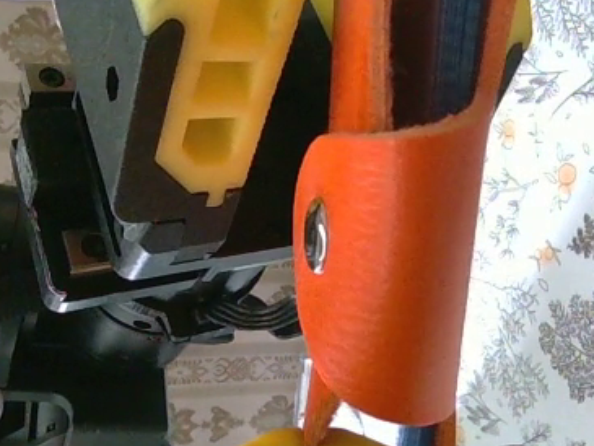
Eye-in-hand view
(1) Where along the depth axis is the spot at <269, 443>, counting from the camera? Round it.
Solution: Close to 3 inches.
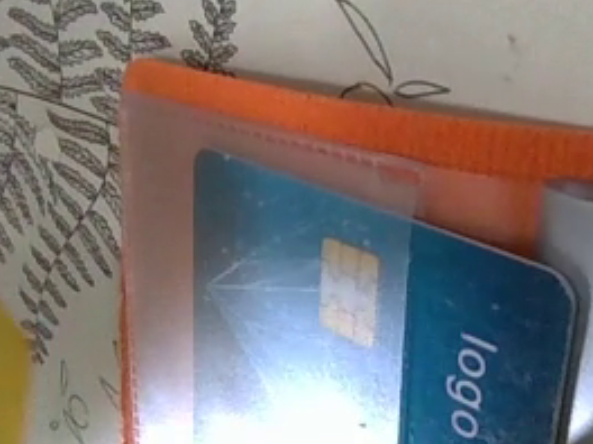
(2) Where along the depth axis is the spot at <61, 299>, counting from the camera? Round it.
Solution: Close to 6 inches.
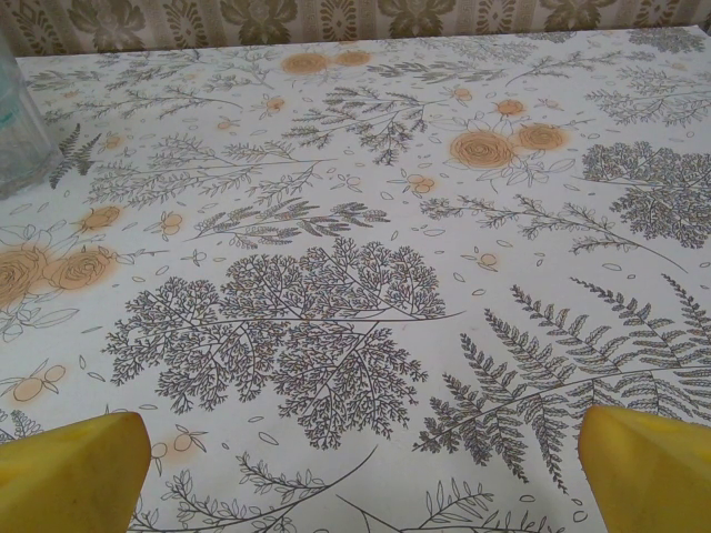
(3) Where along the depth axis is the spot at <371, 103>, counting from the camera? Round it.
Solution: Close to 13 inches.
